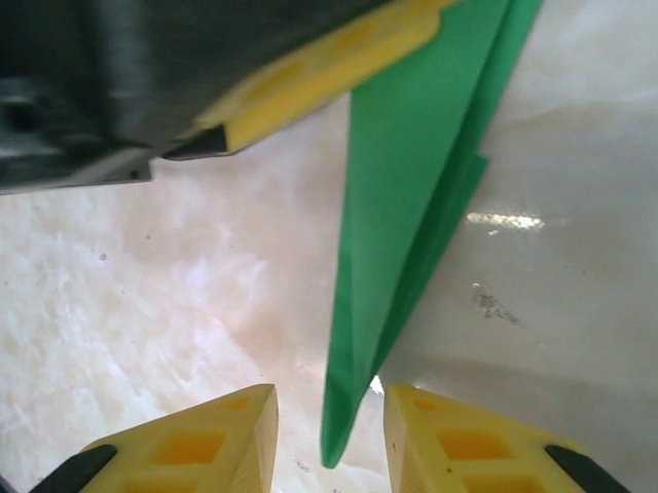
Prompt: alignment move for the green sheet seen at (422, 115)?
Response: Right 24 millimetres, then up 58 millimetres.

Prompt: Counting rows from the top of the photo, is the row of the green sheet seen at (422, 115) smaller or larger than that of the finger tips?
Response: Smaller.

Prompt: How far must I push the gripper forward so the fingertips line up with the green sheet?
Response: 43 millimetres.

